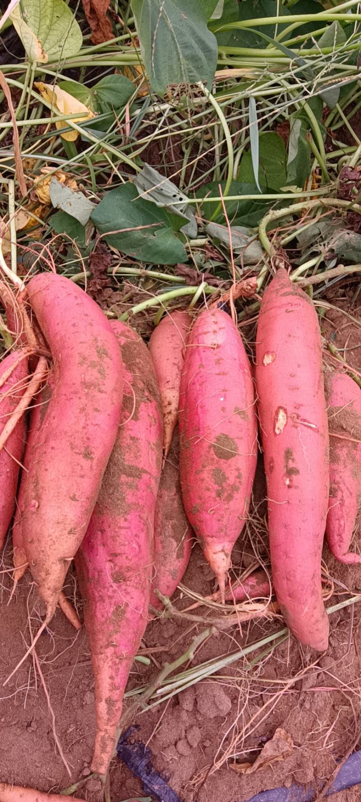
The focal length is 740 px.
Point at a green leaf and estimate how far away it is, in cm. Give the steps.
Position in the image: (253, 140)
Endpoints: (251, 94), (260, 191)
Size in pixels = √((260 − 251)² + (191 − 94)²) = 97 px
Actual size ≈ 6.8 cm
Distance = focal length × actual size ÷ size in pixels = 740 × 6.8 ÷ 97 = 51.9 cm
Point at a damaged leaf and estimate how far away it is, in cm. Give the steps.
Position in the image: (137, 227)
Endpoints: (102, 200), (183, 260)
Size in pixels = √((183 − 102)² + (260 − 200)²) = 101 px
Actual size ≈ 7.0 cm
Distance = focal length × actual size ÷ size in pixels = 740 × 7.0 ÷ 101 = 51.3 cm
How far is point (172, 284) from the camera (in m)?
0.53
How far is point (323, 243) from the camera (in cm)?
52.7
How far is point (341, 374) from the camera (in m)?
0.51
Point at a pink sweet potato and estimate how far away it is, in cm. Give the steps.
Position in the image: (123, 542)
Endpoints: (101, 773), (140, 340)
Size in pixels = √((140 − 101)² + (773 − 340)²) = 435 px
Actual size ≈ 25.9 cm
Distance = focal length × actual size ÷ size in pixels = 740 × 25.9 ÷ 435 = 44.1 cm
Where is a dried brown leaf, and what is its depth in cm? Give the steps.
Position in the image: (268, 753)
Endpoints: (238, 773), (291, 738)
Size in pixels = √((291 − 238)² + (773 − 738)²) = 64 px
Actual size ≈ 4.1 cm
Distance = focal length × actual size ÷ size in pixels = 740 × 4.1 ÷ 64 = 47.4 cm
